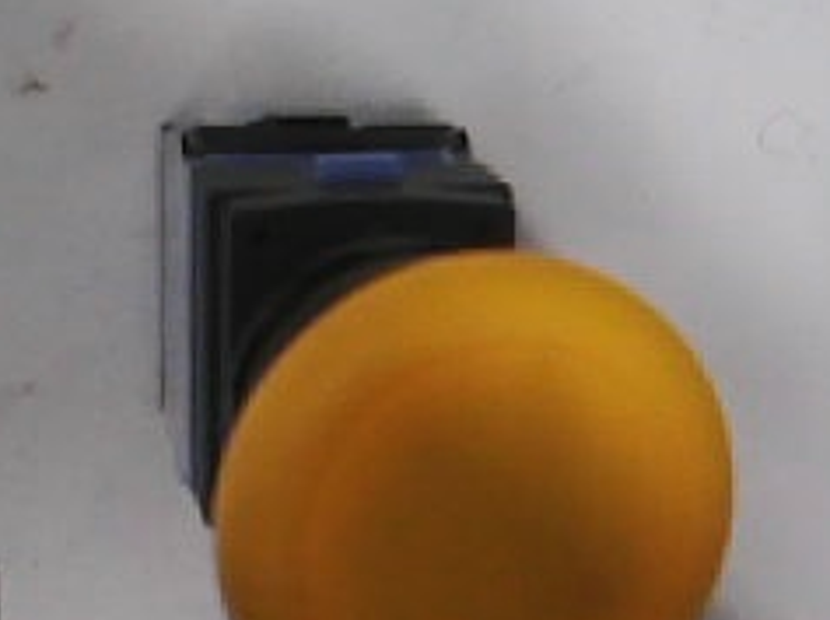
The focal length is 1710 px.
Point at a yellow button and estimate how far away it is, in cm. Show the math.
Location: (474, 492)
Edges: (215, 509), (730, 509)
Size in pixels = 730 − 215 = 515 px
Physical size ≈ 3.8 cm
Depth = focal length × physical size / size in pixels = 1710 × 3.8 / 515 = 12.6 cm
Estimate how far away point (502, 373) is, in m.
0.12
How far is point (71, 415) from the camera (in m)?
0.19
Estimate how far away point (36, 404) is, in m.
0.19
